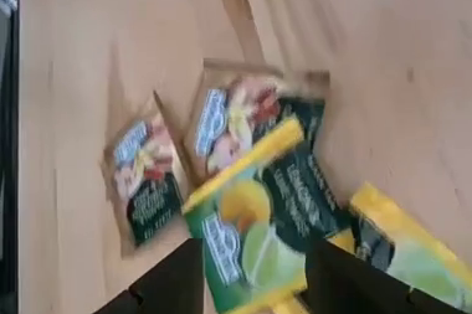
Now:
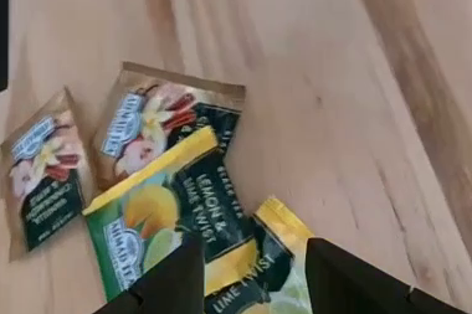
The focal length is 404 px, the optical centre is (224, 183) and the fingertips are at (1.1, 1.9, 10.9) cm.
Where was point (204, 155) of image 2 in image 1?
[291, 146]
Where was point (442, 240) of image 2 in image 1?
out of view
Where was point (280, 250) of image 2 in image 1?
[378, 237]
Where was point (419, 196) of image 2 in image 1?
out of view
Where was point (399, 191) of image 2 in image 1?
out of view
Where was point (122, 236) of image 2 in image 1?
[218, 231]
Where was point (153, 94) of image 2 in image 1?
[236, 90]
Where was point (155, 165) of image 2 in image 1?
[244, 160]
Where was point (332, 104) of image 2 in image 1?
[426, 81]
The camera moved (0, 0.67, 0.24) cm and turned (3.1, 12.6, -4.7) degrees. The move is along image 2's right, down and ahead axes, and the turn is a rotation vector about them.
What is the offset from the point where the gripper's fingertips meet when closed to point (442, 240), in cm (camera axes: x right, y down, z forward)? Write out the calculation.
In image 1: out of view, so can't triangulate
Depth by eye ≈ 13.8 cm
Right of the camera = (x - centre x) * depth / focal length = (442 - 224) * 13.8 / 404 = 7.4 cm
Down from the camera = (y - centre y) * depth / focal length = (240 - 183) * 13.8 / 404 = 1.9 cm
From the fingertips = (right, down, depth) - fingertips = (7.4, 1.9, 13.8) - (1.1, 1.9, 10.9) = (6.3, 0.0, 2.9) cm
Would closing now pinch that exact spot? no
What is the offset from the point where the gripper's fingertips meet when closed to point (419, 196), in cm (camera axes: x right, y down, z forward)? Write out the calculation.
In image 1: out of view, so can't triangulate
Depth by eye ≈ 14.5 cm
Right of the camera = (x - centre x) * depth / focal length = (419 - 224) * 14.5 / 404 = 7.0 cm
Down from the camera = (y - centre y) * depth / focal length = (196 - 183) * 14.5 / 404 = 0.5 cm
From the fingertips = (right, down, depth) - fingertips = (7.0, 0.5, 14.5) - (1.1, 1.9, 10.9) = (5.9, -1.4, 3.6) cm
Would closing now pinch that exact spot? no
